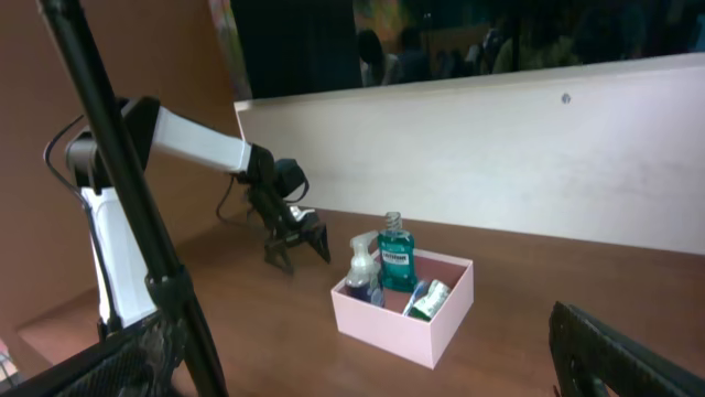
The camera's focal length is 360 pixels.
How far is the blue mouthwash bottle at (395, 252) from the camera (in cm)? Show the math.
Real span ≈ 6.3 cm
Edges: (381, 253), (412, 251)
Apparent span = √((412 - 381)² + (253 - 251)²) = 31 px
Distance from the camera = focal length · real span / apparent span = 360 · 6.3 / 31 = 73.2 cm
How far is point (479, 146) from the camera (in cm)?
89.5
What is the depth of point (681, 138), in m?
0.684
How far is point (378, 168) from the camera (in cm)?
108.4
